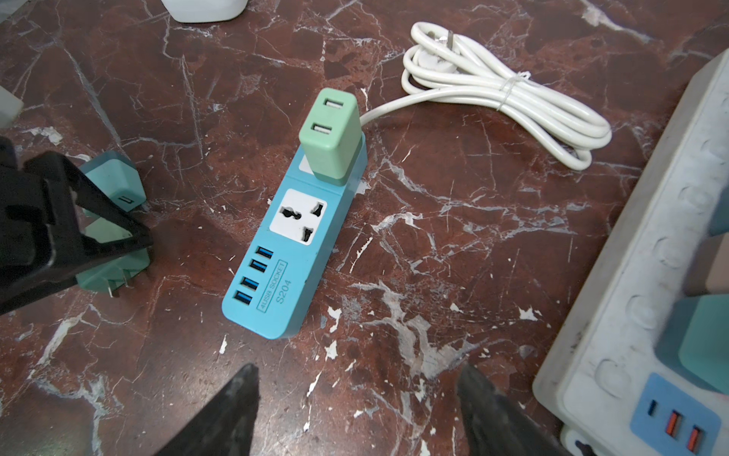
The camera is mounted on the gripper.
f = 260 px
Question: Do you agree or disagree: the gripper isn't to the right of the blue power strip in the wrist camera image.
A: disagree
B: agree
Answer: A

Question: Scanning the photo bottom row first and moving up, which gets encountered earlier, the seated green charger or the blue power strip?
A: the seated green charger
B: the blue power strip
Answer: B

